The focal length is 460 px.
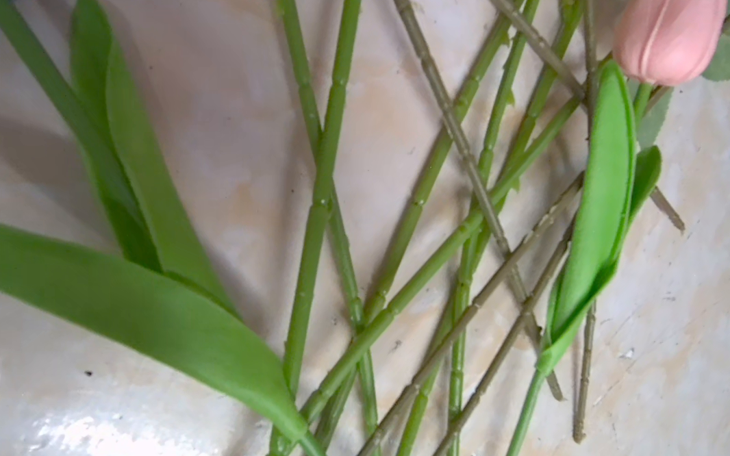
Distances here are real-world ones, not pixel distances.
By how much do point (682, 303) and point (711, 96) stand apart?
117 mm

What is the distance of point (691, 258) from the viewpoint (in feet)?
0.949

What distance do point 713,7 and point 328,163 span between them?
147 millimetres

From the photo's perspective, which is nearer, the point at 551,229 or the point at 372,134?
the point at 372,134

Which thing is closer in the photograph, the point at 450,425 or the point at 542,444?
the point at 450,425

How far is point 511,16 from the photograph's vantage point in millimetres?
169

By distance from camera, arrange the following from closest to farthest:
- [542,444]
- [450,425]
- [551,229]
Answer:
1. [450,425]
2. [551,229]
3. [542,444]

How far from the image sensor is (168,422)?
14.2 cm

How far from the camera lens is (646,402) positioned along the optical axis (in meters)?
0.288

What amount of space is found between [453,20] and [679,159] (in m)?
0.175

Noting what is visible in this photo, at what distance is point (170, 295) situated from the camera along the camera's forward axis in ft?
0.346

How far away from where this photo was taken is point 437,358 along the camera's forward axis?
0.553ft

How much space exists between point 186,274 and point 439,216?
10.5 centimetres

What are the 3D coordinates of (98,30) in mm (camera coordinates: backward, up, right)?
(-116, 46, -66)

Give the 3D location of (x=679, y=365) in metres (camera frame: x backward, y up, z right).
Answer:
(-0.302, -0.085, 0.207)

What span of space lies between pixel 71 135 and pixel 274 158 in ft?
0.182

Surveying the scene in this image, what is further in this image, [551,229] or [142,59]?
[551,229]

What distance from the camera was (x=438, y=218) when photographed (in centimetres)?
18.5

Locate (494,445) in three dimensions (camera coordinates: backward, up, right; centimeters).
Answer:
(-22.3, -10.0, 6.4)

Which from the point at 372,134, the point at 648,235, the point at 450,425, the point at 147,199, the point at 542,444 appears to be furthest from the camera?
the point at 648,235

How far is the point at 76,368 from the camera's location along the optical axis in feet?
0.419

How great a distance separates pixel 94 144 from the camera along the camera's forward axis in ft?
0.346

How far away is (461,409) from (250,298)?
0.104m
